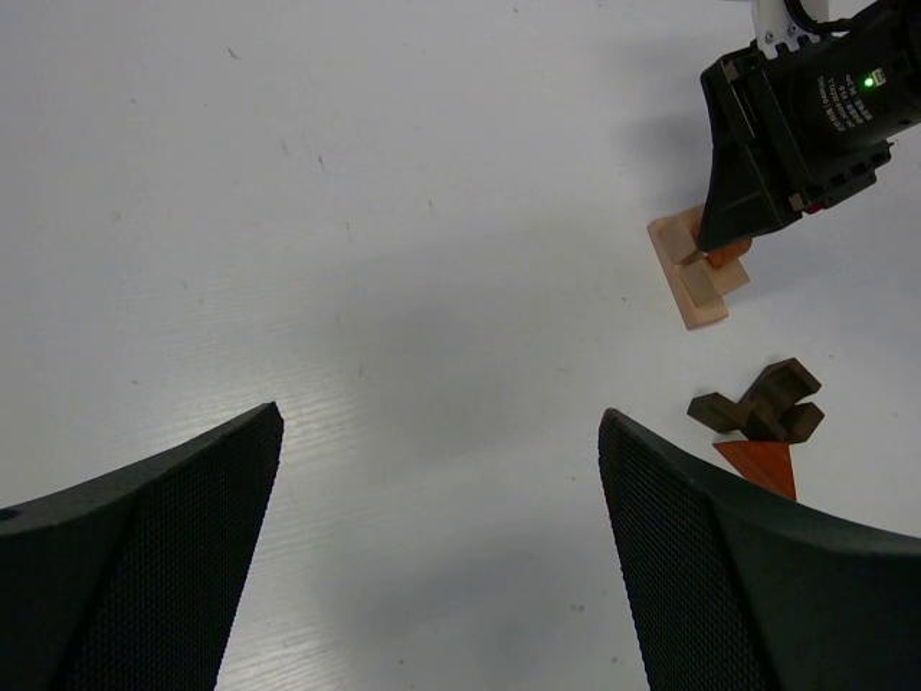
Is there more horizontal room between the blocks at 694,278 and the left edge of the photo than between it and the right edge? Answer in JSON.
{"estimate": "yes"}
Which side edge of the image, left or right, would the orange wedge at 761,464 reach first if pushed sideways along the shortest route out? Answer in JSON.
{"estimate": "right"}
